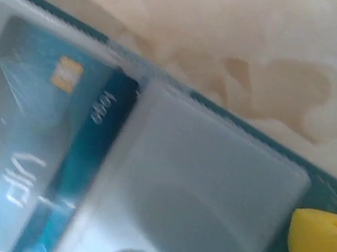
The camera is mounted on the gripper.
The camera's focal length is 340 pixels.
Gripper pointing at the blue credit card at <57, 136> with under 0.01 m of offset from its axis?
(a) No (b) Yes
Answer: a
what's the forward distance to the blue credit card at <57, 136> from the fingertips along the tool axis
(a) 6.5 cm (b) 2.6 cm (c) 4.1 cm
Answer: c
